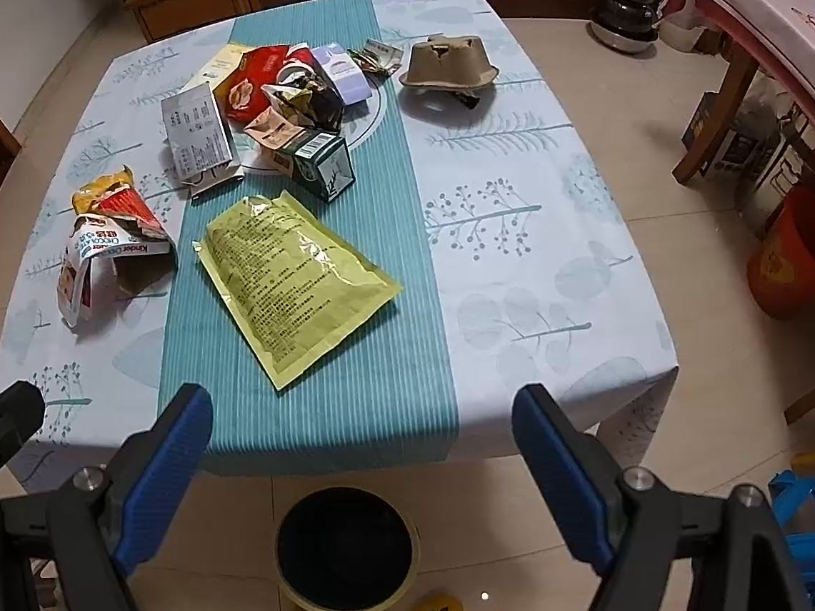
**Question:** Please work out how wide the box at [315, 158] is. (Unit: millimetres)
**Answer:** 63 mm

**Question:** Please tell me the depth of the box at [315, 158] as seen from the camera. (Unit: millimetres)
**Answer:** 348 mm

